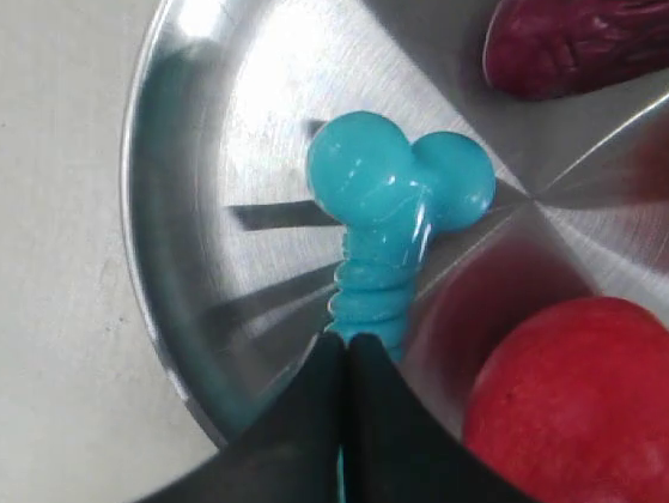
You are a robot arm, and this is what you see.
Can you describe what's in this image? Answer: A dark gripper is over a shiny metal plate holding a turquoise bone-shaped item, a round red object and a wrinkled dark purple item, on a pale surface.
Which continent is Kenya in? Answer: Kenya is in Africa.
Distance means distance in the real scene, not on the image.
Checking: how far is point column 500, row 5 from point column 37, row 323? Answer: About 18.0 centimetres
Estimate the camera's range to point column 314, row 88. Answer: About 18.4 centimetres
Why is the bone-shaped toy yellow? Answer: It isn't yellow, the bone-shaped toy is turquoise blue.
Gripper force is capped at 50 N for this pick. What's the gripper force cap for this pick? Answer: The gripper force is capped at 50 N.
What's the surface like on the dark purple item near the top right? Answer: wrinkled and shiny
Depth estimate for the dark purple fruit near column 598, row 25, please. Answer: About 15.3 centimetres
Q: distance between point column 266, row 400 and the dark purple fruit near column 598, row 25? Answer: About 15.0 centimetres
